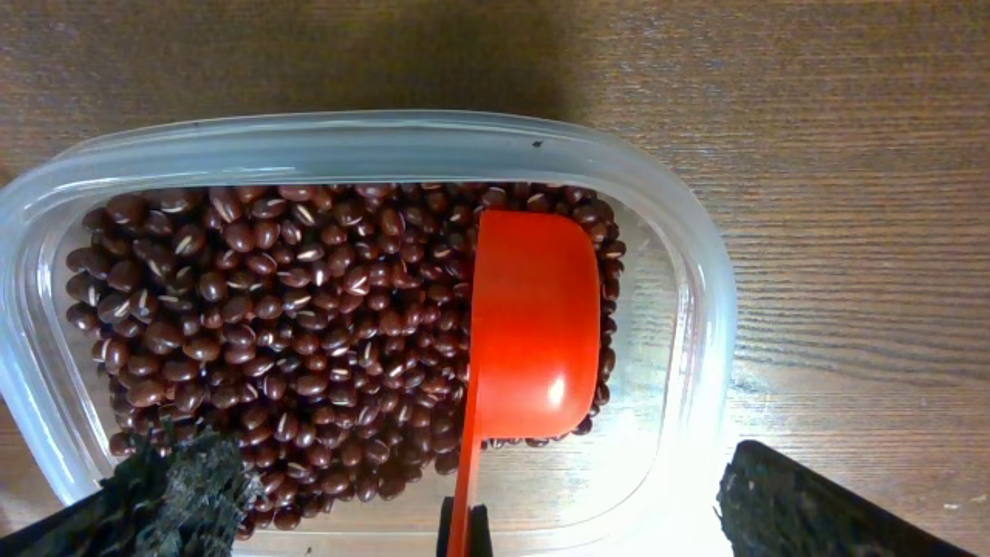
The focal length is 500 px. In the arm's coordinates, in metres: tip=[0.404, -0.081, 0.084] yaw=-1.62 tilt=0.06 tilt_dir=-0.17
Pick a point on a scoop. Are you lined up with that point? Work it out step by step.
Scoop: at (534, 299)
Spot straight below the gripper: (489, 408)
Offset right in the image ≈ 0.009 m
Offset up in the image ≈ 0.023 m
Image right, in the arm's axes = (cos(yaw), sin(yaw)) = (cos(-1.62), sin(-1.62)) = (-0.049, -0.999)
Image up, in the arm's axes = (-sin(yaw), cos(yaw)) = (0.999, -0.049)
Move = offset right × image right + offset up × image up = 0.009 × (-0.049, -0.999) + 0.023 × (0.999, -0.049) = (0.023, -0.010) m
Target = tip + move = (0.404, -0.081) + (0.023, -0.010) = (0.427, -0.091) m
Distance to move = √(0.023² + (-0.010)²) = 0.025 m
Lined up (within 0.02 m)? 0.025 ≥ 0.02, so no
